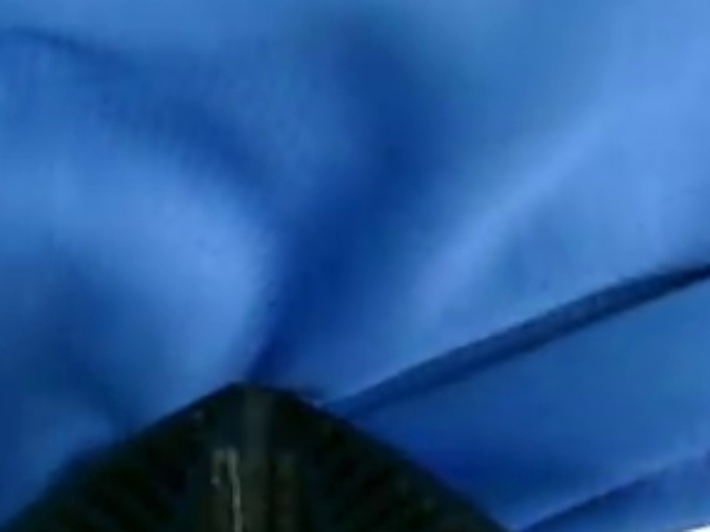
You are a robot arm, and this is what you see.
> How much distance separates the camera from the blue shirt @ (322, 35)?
0.108m
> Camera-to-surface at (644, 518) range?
0.129m
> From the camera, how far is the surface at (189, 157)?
0.110m
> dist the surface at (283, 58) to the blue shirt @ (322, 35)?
0.004m
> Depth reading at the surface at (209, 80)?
0.108m
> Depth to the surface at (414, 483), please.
0.109m
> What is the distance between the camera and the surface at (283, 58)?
0.108m
